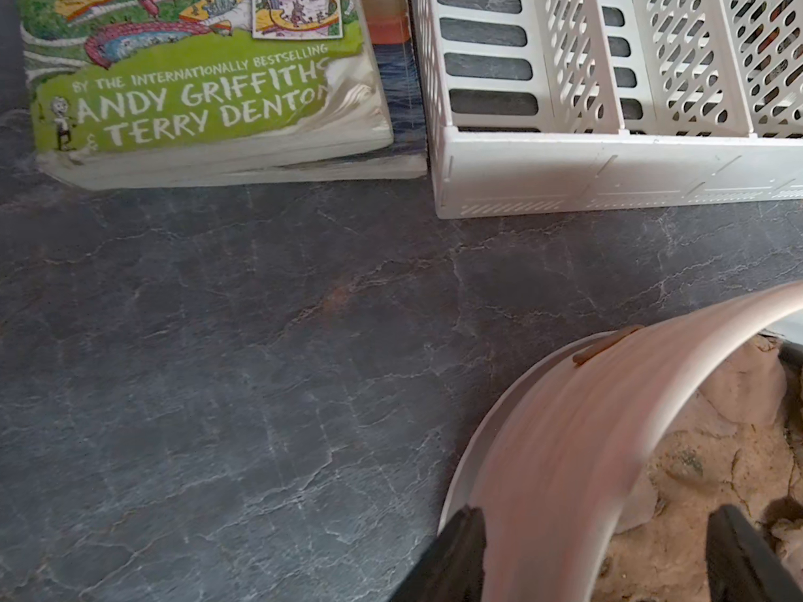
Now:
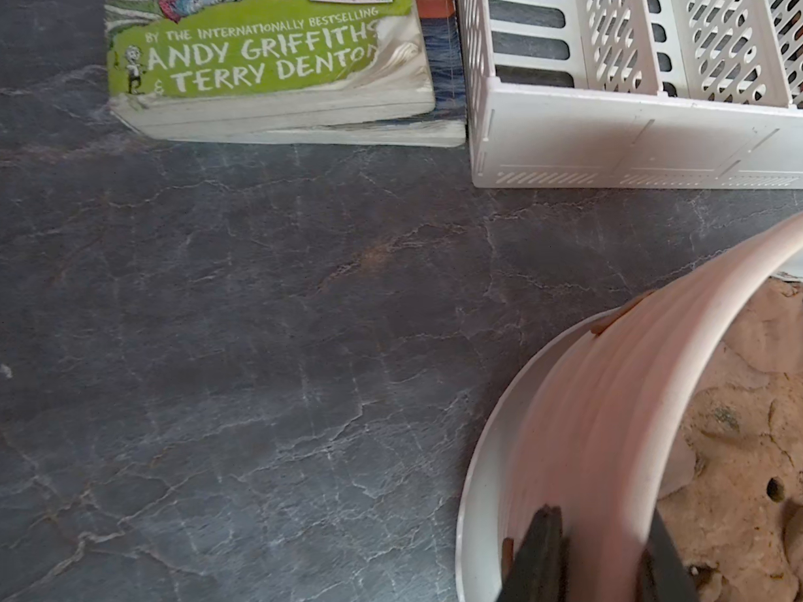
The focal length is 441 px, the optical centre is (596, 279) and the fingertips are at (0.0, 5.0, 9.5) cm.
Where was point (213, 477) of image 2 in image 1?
[179, 538]
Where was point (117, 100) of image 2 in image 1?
[45, 158]
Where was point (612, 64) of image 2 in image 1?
[577, 84]
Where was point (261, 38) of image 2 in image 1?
[202, 82]
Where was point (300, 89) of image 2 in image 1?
[247, 137]
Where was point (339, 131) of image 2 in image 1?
[293, 171]
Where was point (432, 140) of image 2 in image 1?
[392, 173]
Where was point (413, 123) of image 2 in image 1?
[371, 159]
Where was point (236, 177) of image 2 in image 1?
[185, 224]
